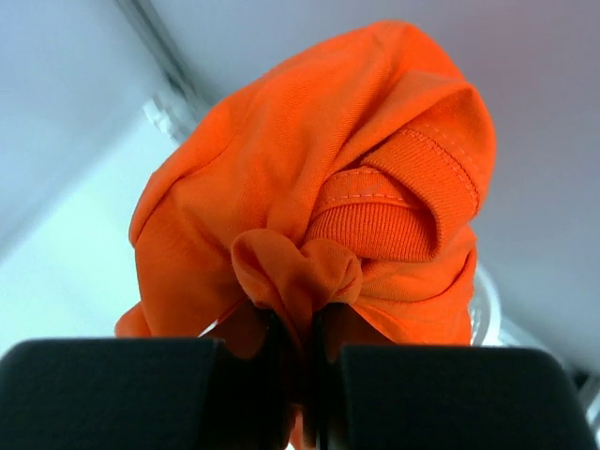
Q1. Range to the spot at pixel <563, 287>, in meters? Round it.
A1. 0.32 meters

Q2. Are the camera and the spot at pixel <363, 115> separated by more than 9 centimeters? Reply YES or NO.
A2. YES

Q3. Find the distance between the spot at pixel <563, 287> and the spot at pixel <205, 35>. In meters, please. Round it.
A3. 0.45 meters

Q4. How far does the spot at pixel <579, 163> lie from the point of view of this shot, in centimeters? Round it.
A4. 21 centimeters

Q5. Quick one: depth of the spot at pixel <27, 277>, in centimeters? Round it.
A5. 50 centimeters

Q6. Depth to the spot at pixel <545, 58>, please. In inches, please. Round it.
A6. 7 inches

